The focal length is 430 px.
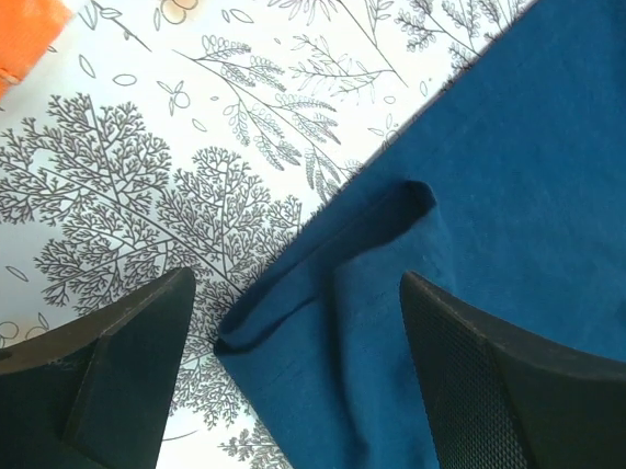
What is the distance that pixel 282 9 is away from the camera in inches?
6.51

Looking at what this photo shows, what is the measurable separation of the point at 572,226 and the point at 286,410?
210mm

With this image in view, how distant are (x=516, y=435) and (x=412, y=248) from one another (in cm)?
14.0

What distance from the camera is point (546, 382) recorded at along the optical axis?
6.3cm

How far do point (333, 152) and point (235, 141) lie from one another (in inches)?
1.75

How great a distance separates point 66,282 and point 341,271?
109mm

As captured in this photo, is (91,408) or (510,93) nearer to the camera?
(91,408)

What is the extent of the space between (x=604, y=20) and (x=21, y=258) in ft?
1.054

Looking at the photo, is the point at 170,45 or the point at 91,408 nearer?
the point at 91,408

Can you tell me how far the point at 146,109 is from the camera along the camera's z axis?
0.148 meters

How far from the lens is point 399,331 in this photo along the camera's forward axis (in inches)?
8.14

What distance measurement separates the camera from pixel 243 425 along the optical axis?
0.187m

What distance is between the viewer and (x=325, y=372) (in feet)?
0.640

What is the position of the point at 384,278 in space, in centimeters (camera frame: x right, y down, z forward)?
(3.3, 2.0, 19.9)

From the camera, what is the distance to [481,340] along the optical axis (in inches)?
3.42

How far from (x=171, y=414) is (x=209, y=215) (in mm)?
82

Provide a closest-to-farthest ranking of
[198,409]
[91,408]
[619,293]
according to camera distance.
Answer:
1. [91,408]
2. [198,409]
3. [619,293]

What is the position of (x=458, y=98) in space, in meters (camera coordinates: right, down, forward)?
(0.072, -0.067, 0.213)

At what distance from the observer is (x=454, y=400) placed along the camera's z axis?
0.099 meters

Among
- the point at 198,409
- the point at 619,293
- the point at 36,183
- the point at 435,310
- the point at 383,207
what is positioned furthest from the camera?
the point at 619,293

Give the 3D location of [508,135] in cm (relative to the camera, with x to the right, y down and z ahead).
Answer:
(10.5, -5.3, 23.3)

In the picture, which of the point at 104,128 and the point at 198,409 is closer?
the point at 104,128

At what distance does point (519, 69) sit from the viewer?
0.753 feet
